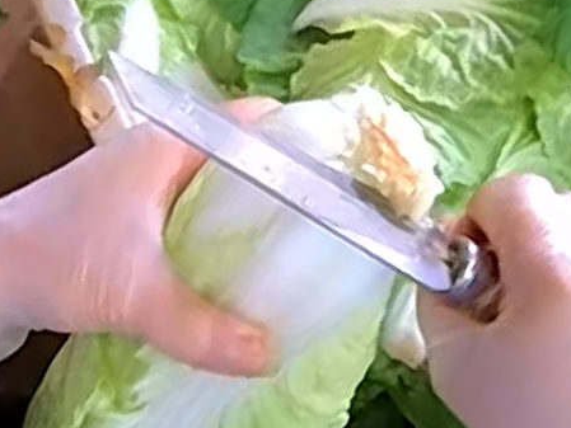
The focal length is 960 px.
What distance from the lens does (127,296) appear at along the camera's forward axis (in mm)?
292

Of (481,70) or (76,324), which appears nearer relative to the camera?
(76,324)

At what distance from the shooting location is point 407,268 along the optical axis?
10.74 inches

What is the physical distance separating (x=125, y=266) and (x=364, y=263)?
0.242 ft

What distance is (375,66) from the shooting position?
0.617 m

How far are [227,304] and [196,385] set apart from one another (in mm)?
40

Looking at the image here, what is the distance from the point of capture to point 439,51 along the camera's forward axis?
1.989ft

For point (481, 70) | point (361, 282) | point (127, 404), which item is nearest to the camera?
point (361, 282)

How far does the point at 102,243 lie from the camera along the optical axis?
0.300 metres

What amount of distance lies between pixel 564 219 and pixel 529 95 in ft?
1.073

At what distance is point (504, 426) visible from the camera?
27.6 cm

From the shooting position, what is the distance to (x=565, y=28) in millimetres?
566

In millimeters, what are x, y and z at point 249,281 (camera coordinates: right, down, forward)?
(-11, 20, 288)

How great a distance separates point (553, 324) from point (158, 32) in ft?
1.621

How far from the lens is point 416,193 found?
0.275m

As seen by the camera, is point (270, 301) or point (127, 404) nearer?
point (270, 301)

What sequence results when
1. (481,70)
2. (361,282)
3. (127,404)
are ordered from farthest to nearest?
(481,70) → (127,404) → (361,282)

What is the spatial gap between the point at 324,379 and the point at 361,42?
14.48 inches

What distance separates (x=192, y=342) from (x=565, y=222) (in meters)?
0.111

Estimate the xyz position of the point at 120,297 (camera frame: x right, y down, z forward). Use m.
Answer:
(-0.051, 0.026, 0.293)

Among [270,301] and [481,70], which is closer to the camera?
[270,301]

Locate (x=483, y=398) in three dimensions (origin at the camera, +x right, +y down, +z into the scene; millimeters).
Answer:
(56, 53, 278)

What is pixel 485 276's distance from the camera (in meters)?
0.275
